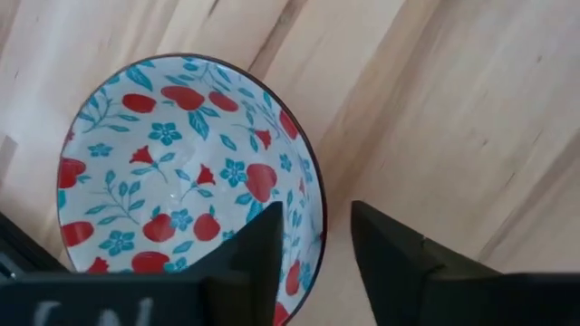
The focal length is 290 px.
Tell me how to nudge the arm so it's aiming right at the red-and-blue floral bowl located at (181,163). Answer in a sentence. Getting the TCP in line with the red-and-blue floral bowl located at (181,163) takes 6.6 centimetres left and 0.6 centimetres up.
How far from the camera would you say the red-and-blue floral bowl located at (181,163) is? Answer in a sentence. The depth of the red-and-blue floral bowl located at (181,163) is 14.9 centimetres.
